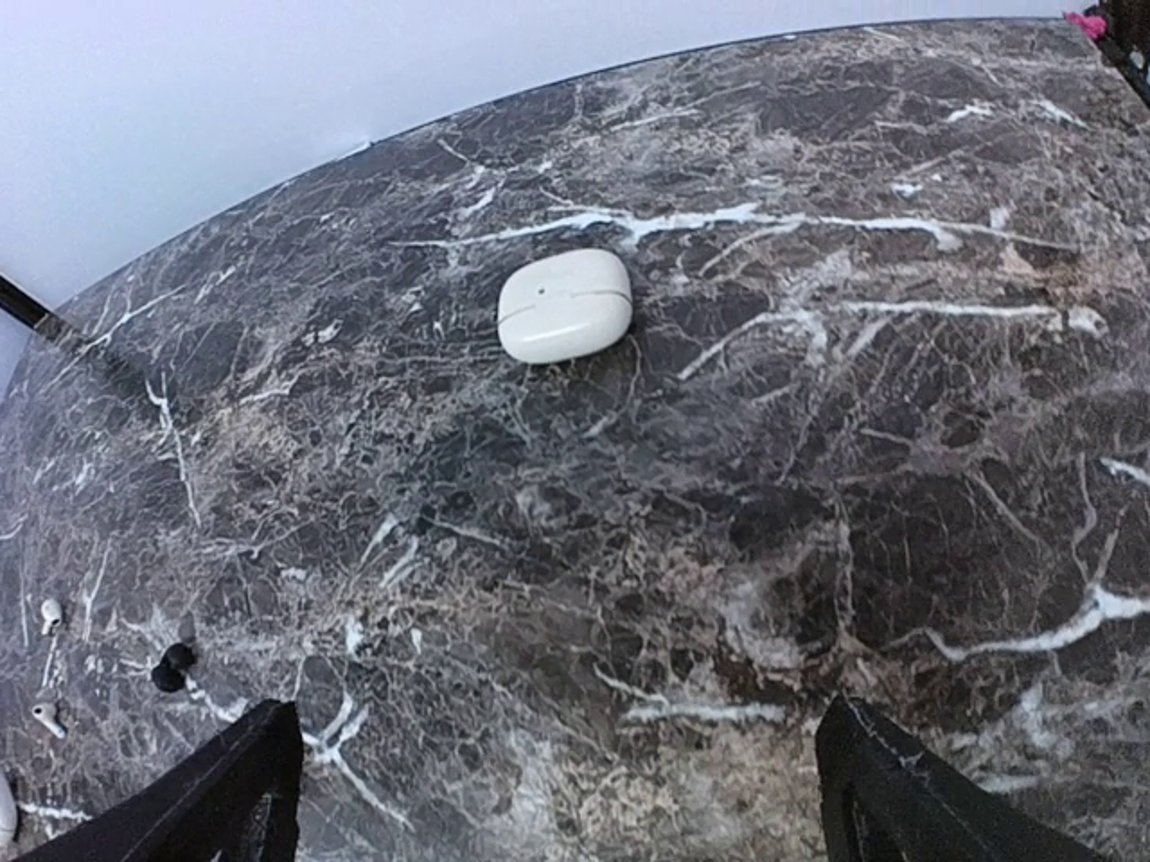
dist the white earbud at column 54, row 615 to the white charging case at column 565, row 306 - 0.395 metres.
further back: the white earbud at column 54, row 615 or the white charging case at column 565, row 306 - The white earbud.
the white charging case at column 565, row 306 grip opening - 0.051 metres.
